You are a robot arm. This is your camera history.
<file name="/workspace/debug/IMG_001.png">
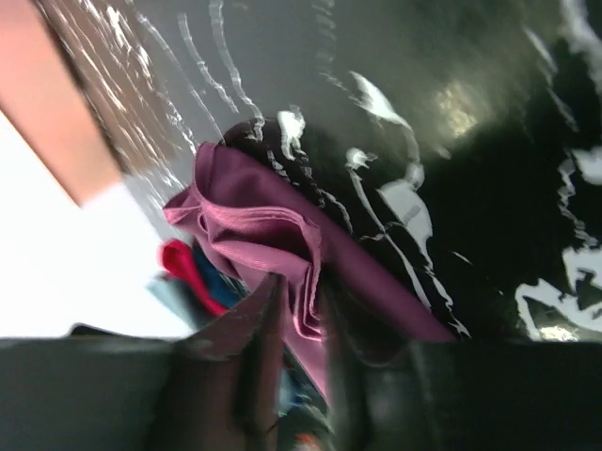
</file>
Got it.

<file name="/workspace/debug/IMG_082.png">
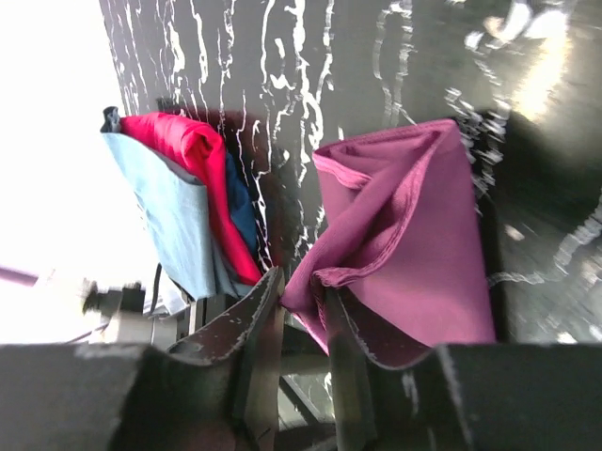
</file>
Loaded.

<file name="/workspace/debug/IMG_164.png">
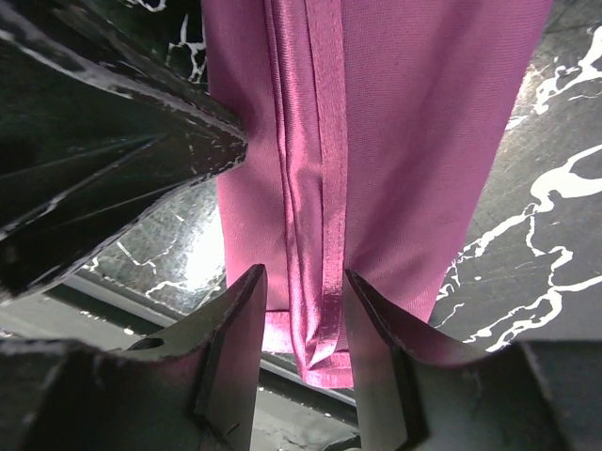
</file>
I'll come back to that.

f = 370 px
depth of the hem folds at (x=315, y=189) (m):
0.13
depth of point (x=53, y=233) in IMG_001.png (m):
0.66
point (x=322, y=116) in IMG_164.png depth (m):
0.12
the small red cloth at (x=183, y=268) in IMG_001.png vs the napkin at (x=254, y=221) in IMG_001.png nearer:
napkin
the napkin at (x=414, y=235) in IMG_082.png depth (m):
0.15
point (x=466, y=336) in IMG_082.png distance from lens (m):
0.16
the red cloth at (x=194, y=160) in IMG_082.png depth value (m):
0.30
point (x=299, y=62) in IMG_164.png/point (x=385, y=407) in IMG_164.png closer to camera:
point (x=385, y=407) in IMG_164.png
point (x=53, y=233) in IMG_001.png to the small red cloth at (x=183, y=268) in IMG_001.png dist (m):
0.42
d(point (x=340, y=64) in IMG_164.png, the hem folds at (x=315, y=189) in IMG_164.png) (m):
0.04
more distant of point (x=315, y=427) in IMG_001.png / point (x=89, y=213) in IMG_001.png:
point (x=89, y=213) in IMG_001.png
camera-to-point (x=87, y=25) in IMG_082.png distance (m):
0.51
